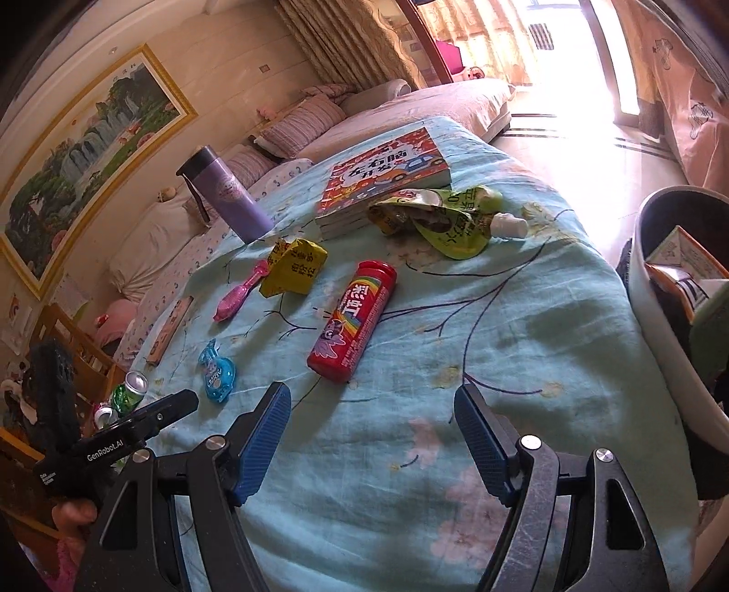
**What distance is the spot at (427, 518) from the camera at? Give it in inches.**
4.2 in

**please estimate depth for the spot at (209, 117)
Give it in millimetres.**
1658 mm

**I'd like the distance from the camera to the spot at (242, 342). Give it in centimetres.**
28.0 cm

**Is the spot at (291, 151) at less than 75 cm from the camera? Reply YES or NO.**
NO

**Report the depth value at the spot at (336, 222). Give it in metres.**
0.300 m

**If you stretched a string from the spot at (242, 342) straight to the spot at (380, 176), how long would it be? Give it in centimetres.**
24.5 cm

